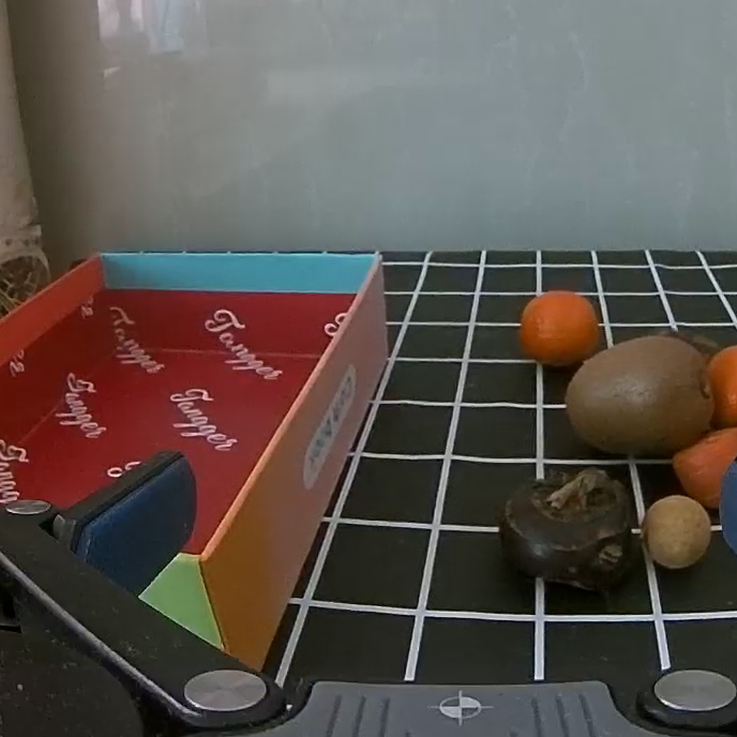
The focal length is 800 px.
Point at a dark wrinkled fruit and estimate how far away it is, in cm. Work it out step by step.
Pixel: (571, 529)
Edge pixels: (502, 543), (637, 524)
Span in the image = sqrt((637 - 502)**2 + (543 - 524)**2) = 136 px
Real span ~ 4.5 cm
Depth = focal length * real span / span in the image = 800 * 4.5 / 136 = 26.5 cm
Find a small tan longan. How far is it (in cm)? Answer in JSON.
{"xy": [674, 529], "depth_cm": 25.2}
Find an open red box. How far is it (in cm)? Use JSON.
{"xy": [120, 384], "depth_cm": 38.9}
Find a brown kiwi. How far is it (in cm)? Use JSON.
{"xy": [640, 396], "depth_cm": 30.3}
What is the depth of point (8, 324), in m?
0.33
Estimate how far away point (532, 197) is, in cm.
59.3
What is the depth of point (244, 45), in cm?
58.1
